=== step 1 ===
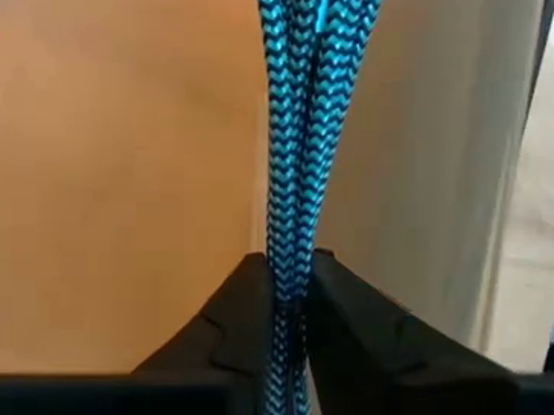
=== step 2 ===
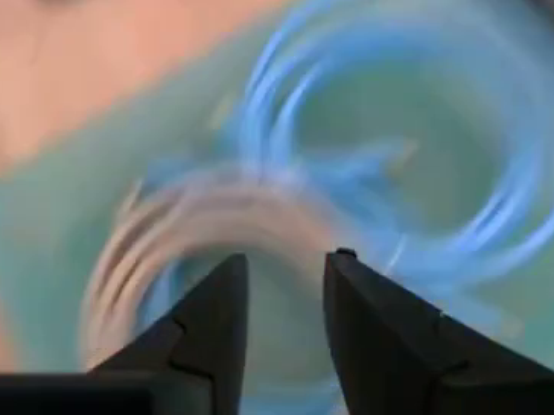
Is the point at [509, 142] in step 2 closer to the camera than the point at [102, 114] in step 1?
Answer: No
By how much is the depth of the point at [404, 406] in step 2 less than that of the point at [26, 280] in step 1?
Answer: 0.035 m
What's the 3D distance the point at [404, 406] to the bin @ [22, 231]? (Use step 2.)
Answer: Approximately 0.251 m
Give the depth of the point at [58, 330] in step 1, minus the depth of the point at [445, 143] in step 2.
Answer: -0.163 m
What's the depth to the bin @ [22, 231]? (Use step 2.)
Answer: Approximately 0.263 m
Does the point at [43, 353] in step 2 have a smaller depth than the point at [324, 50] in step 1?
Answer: No
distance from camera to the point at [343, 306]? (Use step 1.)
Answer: Approximately 0.080 m
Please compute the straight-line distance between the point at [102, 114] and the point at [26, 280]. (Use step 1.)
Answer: Approximately 0.040 m
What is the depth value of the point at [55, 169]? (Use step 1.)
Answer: Approximately 0.104 m
